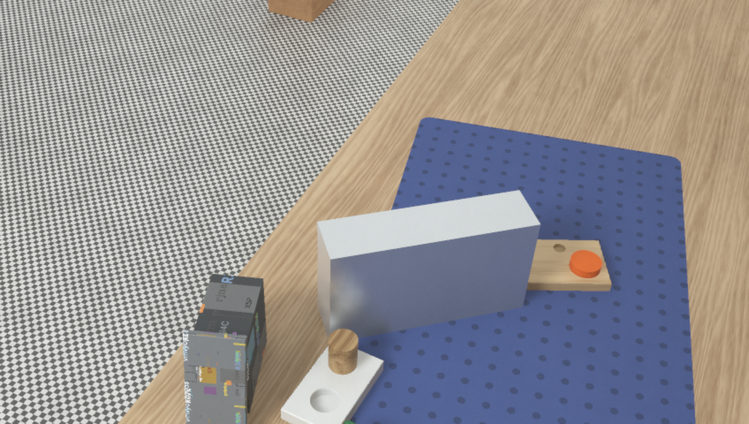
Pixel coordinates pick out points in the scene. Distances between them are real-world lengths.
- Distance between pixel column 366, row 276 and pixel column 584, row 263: 0.219 metres
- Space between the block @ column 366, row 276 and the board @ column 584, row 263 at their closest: 0.006 metres
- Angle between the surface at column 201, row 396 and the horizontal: 75 degrees
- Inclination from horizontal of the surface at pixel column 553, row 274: 0 degrees
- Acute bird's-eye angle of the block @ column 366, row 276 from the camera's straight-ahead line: 72 degrees
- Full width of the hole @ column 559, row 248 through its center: 0.011 metres
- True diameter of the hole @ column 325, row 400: 0.023 metres
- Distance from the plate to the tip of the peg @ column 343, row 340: 0.028 metres
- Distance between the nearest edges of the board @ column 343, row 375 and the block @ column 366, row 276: 0.005 metres
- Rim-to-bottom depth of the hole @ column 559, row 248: 0.004 metres
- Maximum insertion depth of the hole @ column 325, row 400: 0.009 metres
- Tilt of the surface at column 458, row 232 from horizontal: 1 degree
